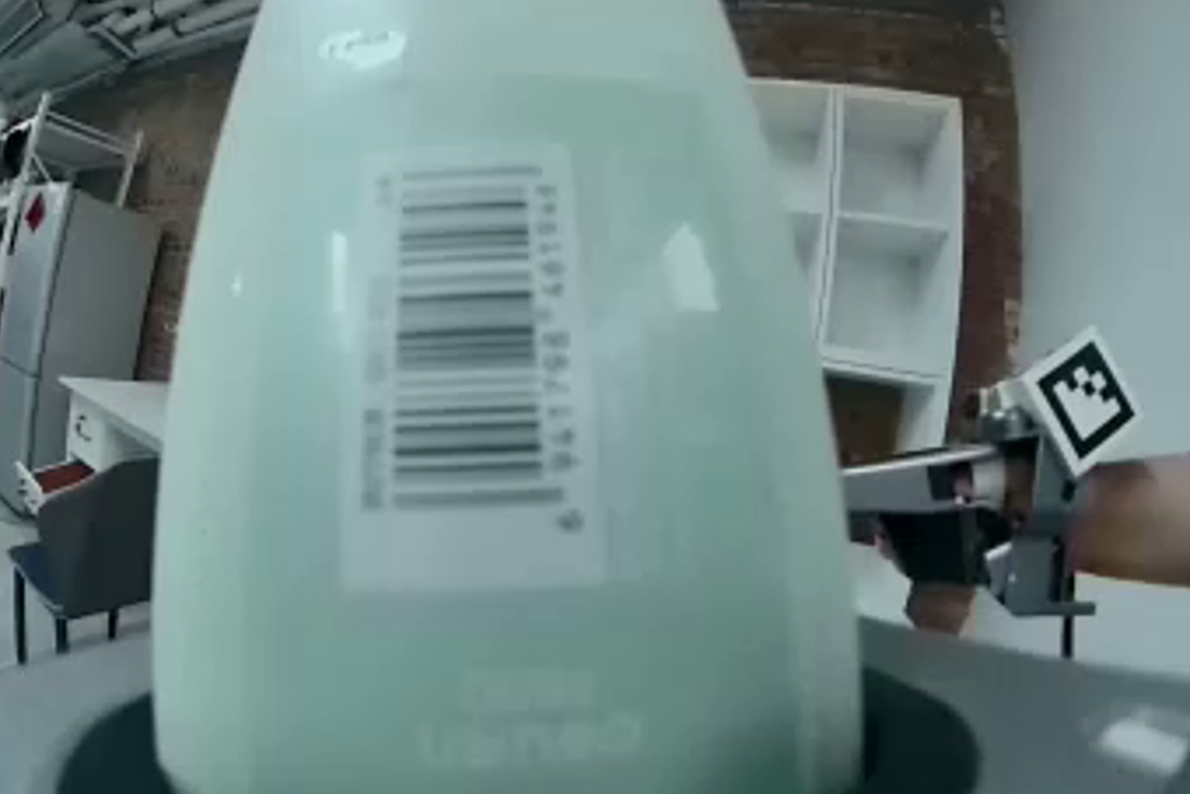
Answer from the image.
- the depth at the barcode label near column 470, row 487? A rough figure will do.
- 7 cm
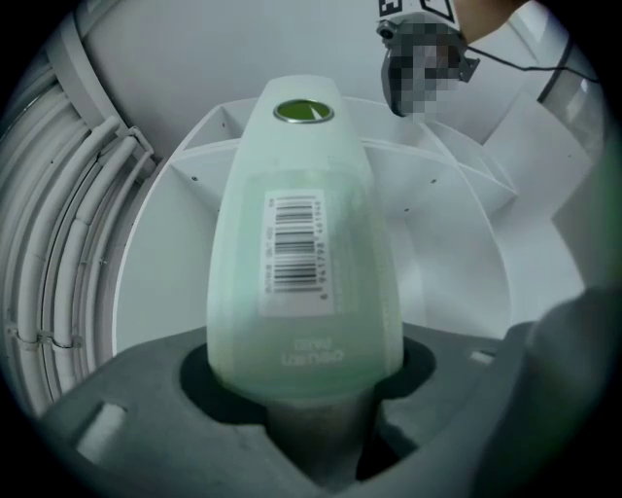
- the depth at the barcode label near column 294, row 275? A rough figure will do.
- 7 cm
